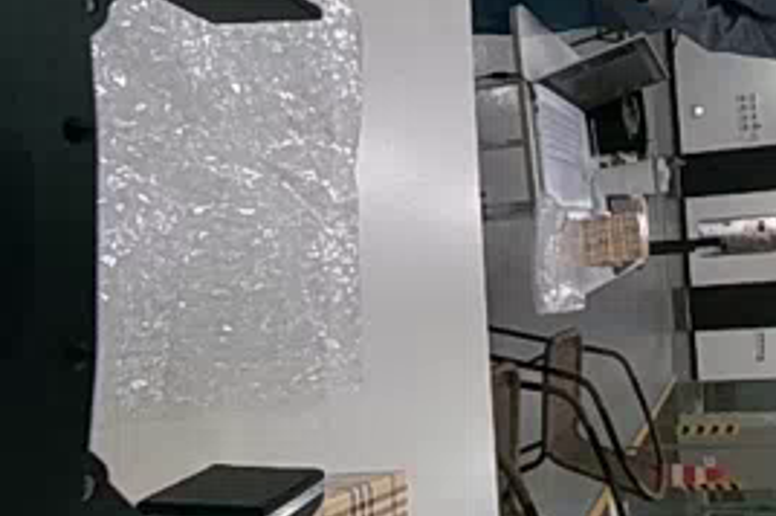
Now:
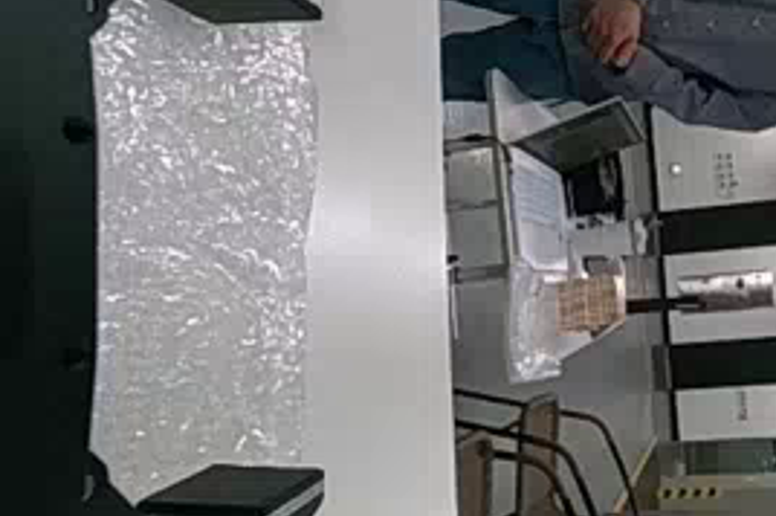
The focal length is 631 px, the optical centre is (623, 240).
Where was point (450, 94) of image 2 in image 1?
[476, 29]
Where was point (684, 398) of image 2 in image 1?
[704, 339]
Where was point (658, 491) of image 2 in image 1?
[677, 427]
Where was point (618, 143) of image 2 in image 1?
[641, 81]
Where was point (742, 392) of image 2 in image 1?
[761, 334]
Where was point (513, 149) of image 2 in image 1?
[538, 86]
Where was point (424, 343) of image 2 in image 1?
[460, 268]
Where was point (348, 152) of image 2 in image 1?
[388, 84]
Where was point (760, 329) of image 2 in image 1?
out of view
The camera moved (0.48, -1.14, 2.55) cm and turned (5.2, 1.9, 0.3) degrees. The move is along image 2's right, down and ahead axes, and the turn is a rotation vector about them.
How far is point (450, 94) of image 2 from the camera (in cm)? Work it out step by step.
Same point in image 1: (476, 29)
Lens distortion: small
Corrected for the turn = (476, 29) rotated by (-5.2, -1.9, -0.3) degrees = (457, 90)
Parallax in x = 457 - 450 = 7 px, too small to triangulate
Depth by eye ~ 137.0 cm
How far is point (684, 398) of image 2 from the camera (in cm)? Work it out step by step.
Same point in image 1: (704, 339)
Lens distortion: small
Corrected for the turn = (704, 339) rotated by (-5.2, -1.9, -0.3) degrees = (685, 398)
Parallax in x = 685 - 684 = 1 px, too small to triangulate
Depth by eye ~ 851.5 cm
